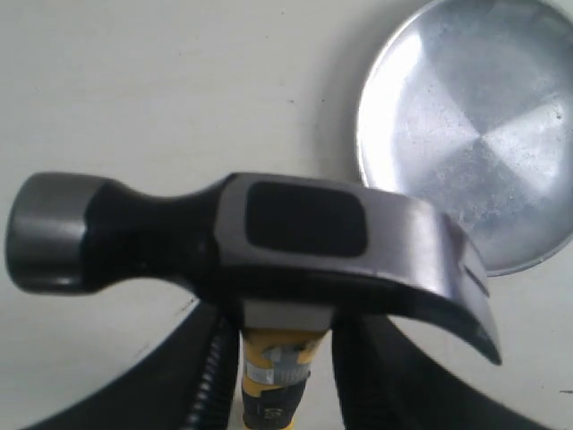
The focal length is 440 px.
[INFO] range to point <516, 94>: 324mm.
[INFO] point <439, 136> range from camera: 319mm.
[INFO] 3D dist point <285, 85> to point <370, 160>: 79mm.
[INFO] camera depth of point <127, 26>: 288mm.
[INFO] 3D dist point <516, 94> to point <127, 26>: 275mm.
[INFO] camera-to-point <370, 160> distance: 306mm.
